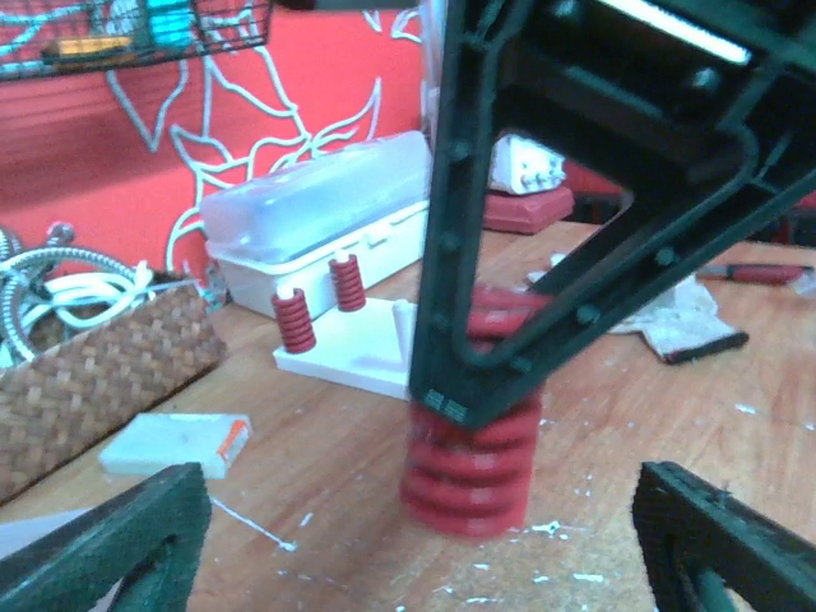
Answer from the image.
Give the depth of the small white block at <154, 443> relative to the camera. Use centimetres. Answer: approx. 35.4 centimetres
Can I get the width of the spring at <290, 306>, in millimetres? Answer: approx. 27 millimetres
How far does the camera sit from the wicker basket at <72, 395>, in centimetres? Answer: approx. 36.2 centimetres
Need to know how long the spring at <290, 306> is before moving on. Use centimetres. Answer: approx. 5.7 centimetres
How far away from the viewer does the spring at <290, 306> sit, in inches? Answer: approx. 16.7 inches
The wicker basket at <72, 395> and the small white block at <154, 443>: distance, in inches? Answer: approx. 2.9 inches
